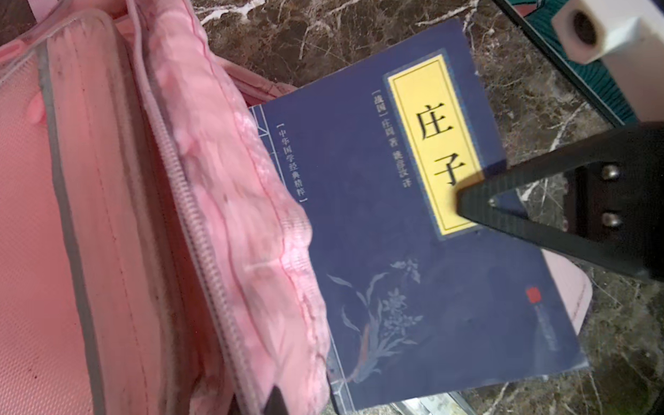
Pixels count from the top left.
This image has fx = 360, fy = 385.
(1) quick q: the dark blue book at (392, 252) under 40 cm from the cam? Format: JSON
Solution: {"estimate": true}
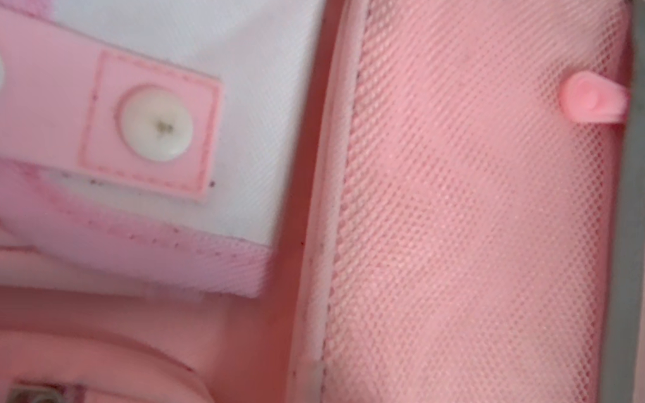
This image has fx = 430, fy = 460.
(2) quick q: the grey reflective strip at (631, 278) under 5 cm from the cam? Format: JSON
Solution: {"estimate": false}
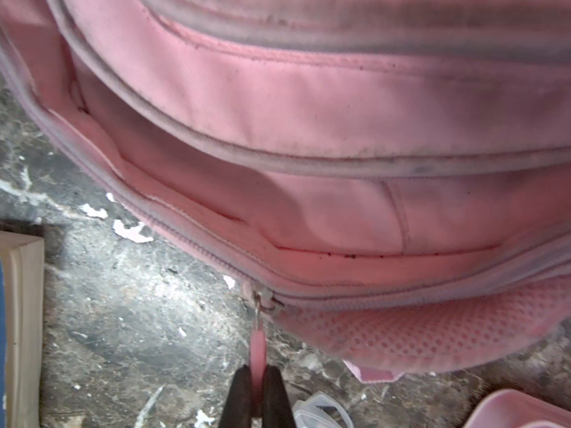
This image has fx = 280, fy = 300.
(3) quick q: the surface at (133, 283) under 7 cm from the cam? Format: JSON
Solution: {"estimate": false}
